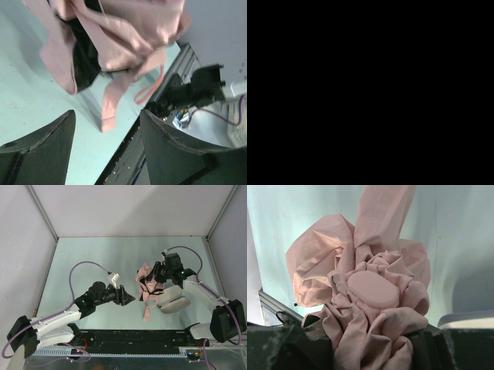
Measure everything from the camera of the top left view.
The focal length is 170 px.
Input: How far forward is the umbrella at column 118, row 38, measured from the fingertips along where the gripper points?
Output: About 6.4 centimeters, forward only.
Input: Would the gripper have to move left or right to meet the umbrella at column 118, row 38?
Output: right
